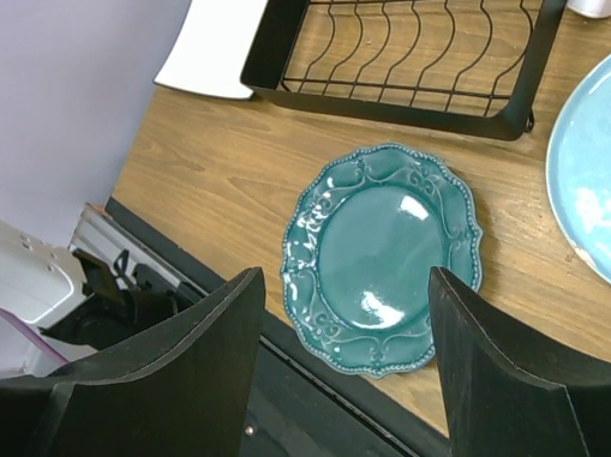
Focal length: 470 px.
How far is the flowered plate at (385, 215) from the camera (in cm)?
40.8
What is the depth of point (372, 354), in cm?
39.3
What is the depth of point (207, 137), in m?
0.609
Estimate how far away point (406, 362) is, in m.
0.374
